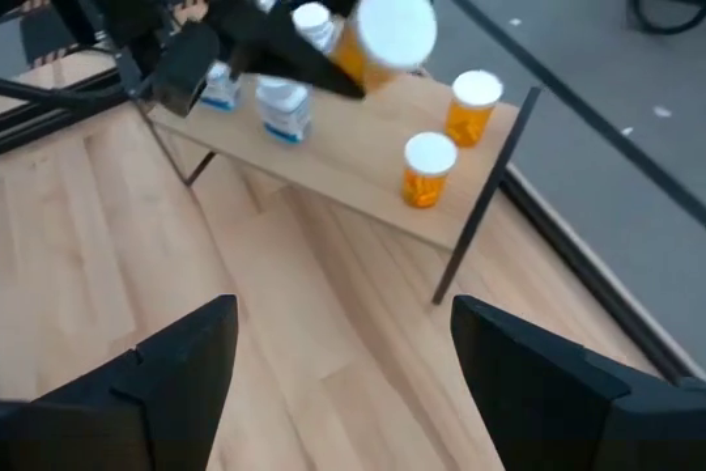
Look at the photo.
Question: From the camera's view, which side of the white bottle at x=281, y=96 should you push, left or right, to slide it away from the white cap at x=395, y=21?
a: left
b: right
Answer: b

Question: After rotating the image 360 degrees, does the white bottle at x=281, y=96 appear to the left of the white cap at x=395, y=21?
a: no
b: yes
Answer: b

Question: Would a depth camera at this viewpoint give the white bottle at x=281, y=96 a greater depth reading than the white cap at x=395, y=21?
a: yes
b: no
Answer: a

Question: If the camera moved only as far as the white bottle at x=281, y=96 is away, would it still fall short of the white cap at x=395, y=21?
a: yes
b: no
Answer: b

